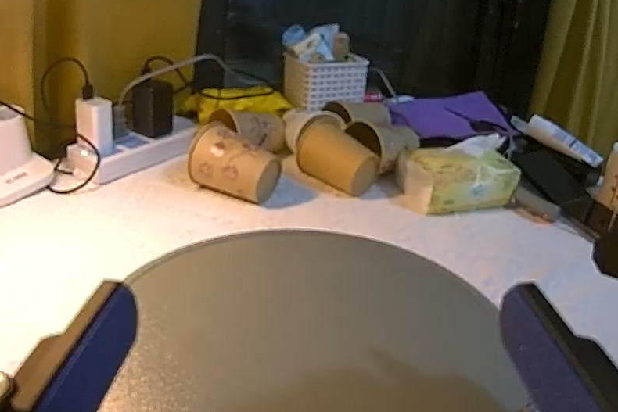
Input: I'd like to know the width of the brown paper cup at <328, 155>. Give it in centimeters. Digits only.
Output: 5.9
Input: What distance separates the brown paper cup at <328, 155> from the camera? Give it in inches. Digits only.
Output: 21.3
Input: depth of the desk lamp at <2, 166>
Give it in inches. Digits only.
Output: 18.0
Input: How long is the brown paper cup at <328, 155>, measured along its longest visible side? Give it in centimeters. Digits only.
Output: 9.7
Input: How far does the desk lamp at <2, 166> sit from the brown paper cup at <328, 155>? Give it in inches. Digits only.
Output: 14.8
